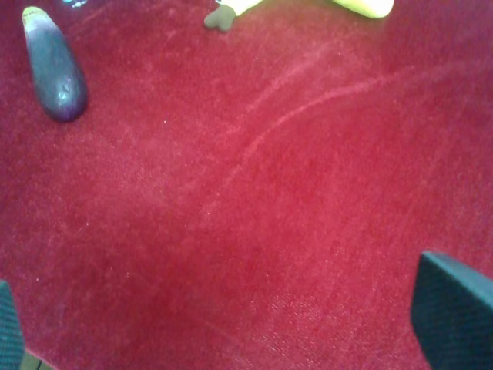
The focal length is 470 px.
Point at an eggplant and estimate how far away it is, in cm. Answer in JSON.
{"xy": [52, 72], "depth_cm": 40.9}
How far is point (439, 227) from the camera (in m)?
0.377
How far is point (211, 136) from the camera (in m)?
0.426
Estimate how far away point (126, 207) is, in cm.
39.5
